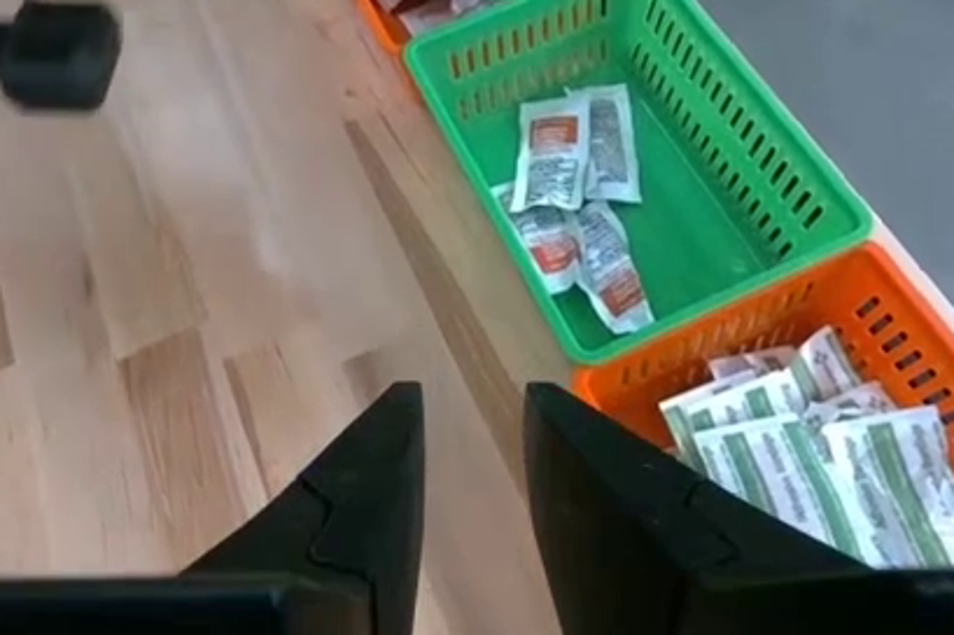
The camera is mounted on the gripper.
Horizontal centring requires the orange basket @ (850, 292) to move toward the left.
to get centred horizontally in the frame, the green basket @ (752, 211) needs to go left.
